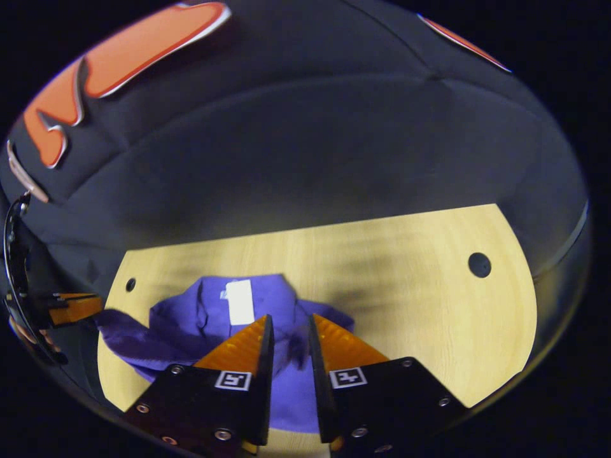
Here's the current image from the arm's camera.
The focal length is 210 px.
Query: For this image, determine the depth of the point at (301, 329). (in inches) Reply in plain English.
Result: The distance from the camera to the point at (301, 329) is 10 inches.
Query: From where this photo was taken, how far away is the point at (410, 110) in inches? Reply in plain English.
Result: The distance from the camera to the point at (410, 110) comes out to 6 inches.
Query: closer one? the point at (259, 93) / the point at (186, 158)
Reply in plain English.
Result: In the comparison between the point at (259, 93) and the point at (186, 158), the closer to the camera is the point at (259, 93).
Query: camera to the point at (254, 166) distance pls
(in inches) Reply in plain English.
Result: By my estimate, the point at (254, 166) is 9 inches from the camera.
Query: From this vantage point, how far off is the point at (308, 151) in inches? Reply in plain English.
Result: The point at (308, 151) sits 8 inches from the camera.
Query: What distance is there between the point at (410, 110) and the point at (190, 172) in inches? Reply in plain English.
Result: distance from the point at (410, 110) to the point at (190, 172) is roughly 10 inches
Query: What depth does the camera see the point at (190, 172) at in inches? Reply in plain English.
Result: The distance from the camera to the point at (190, 172) comes out to 8 inches.
